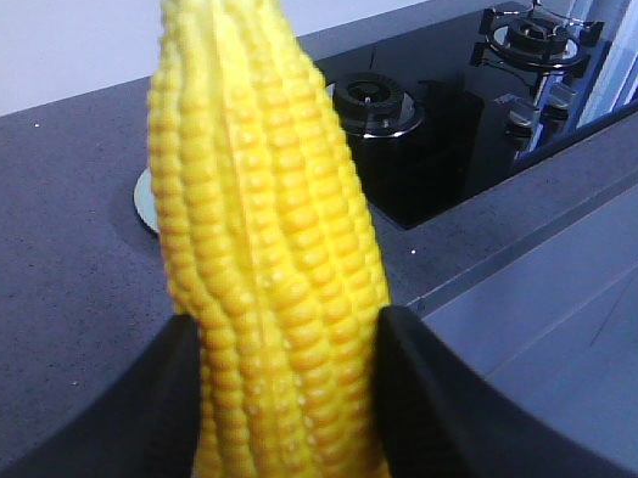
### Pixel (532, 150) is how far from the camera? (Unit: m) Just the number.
0.87

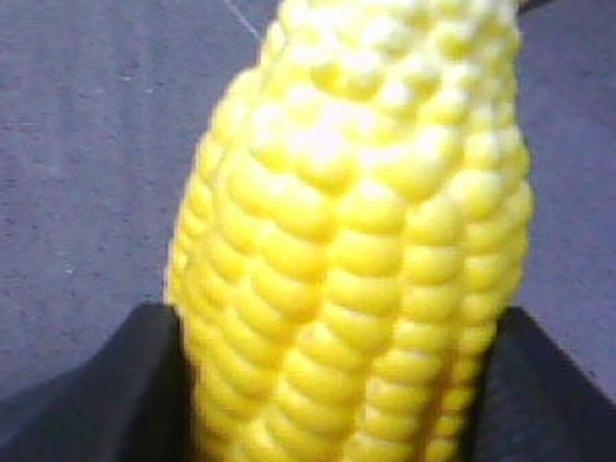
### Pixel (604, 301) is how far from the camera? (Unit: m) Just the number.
0.66

